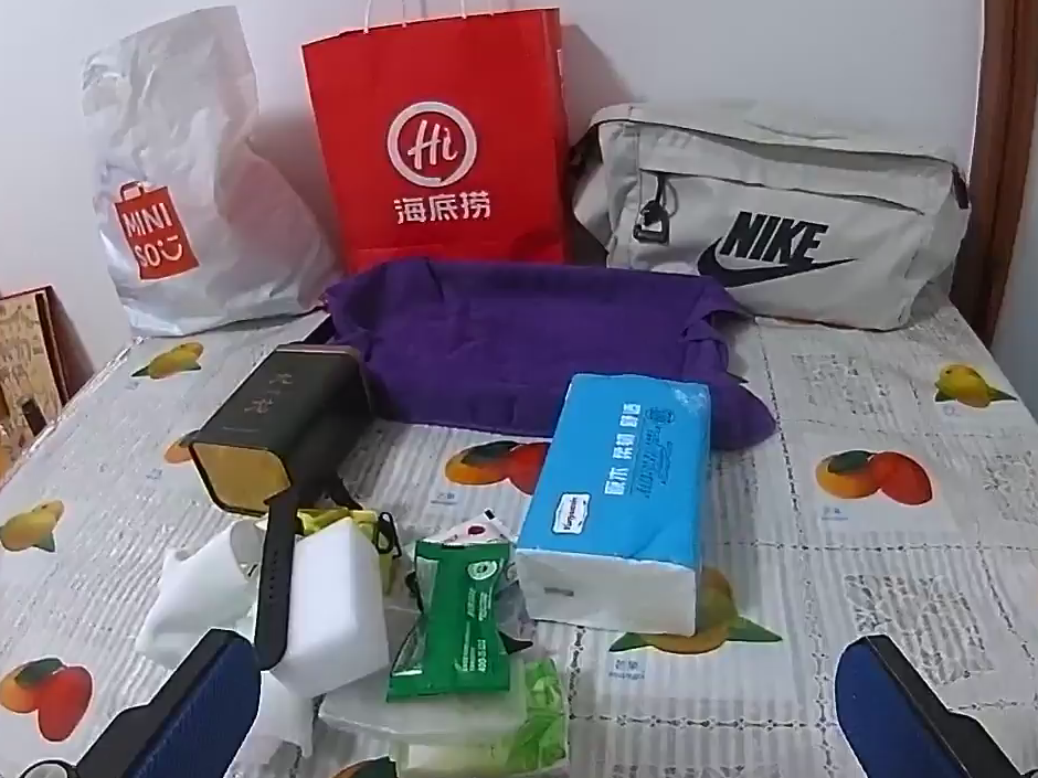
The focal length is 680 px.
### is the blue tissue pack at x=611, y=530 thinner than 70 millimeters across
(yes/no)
no

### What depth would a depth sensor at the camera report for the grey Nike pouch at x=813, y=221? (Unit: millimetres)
about 542 millimeters

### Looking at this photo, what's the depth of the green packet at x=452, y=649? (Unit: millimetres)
about 300 millimeters

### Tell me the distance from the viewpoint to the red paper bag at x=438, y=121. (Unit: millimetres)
about 573 millimeters

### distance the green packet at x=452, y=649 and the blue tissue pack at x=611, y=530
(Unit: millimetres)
about 94 millimeters

